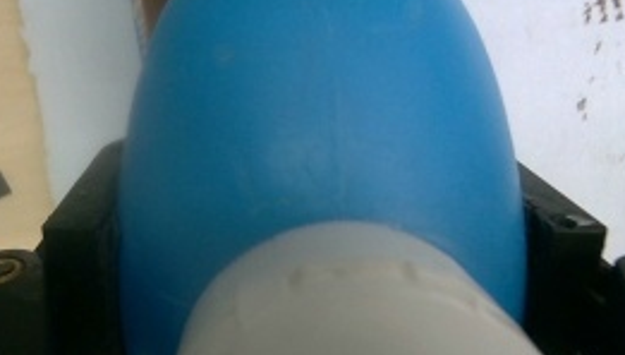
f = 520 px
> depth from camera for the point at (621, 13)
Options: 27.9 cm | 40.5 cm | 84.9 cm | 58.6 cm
40.5 cm
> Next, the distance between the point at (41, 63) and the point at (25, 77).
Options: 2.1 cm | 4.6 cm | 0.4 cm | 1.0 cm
2.1 cm
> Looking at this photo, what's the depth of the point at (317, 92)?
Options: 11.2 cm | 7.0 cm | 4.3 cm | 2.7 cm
7.0 cm
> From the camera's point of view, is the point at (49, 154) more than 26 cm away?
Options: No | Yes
Yes
